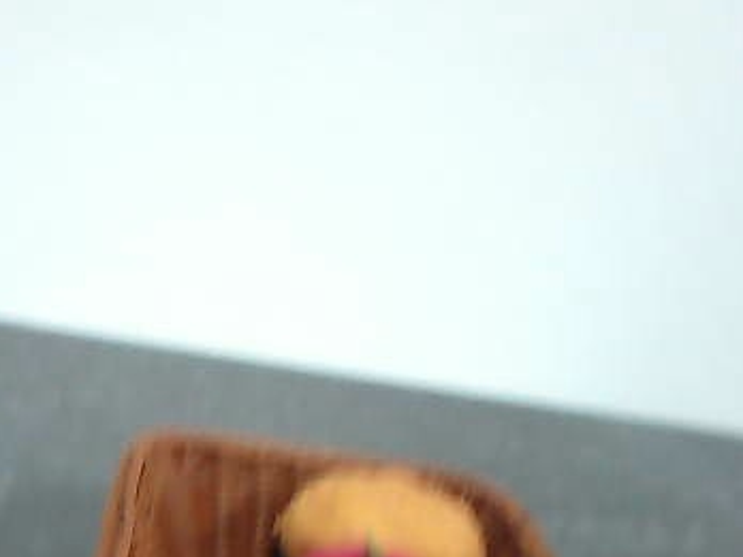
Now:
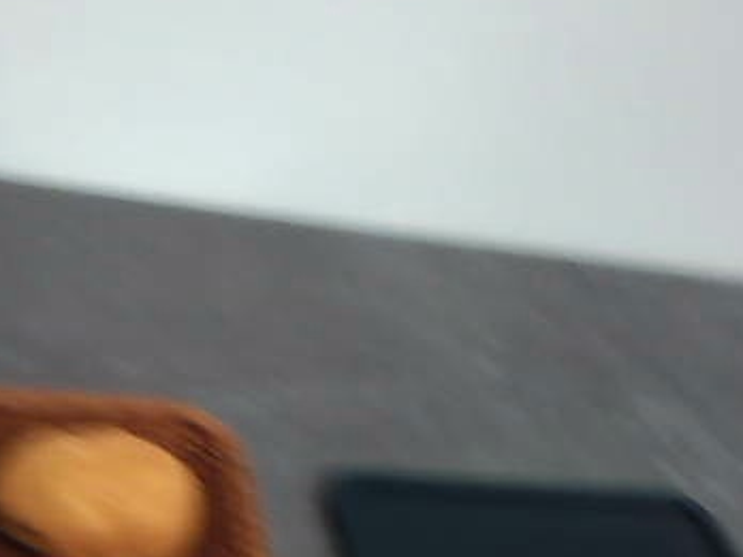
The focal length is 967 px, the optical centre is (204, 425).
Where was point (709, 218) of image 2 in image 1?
out of view
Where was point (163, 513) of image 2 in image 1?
[457, 549]
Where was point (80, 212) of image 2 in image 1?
[340, 390]
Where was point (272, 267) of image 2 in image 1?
[530, 438]
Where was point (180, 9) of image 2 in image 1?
[434, 209]
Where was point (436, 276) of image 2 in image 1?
[706, 458]
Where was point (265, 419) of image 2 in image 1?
hidden
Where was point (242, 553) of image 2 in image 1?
out of view
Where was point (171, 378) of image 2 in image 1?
hidden
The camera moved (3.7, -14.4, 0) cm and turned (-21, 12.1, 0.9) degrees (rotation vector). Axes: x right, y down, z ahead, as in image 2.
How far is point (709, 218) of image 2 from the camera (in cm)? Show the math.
Same point in image 1: out of view, so can't triangulate
Depth ≈ 86.3 cm
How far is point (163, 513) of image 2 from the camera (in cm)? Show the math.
Same point in image 1: (457, 549)
Lens distortion: small
With the camera's turn undone = (457, 549) rotated by (21, -12.1, -0.9) degrees = (247, 187)
Shift in y = 187 - 513 = -326 px
Pixels from centre = 187 - 425 = -238 px
Depth = (focal length · move down - pixels from centre · move ahead) / shift = (967 · (-14.4) - (-238) · 0) / (-326) = (-13924.8 - 0) / (-326) = -13924.8 / (-326) = 42.7 cm
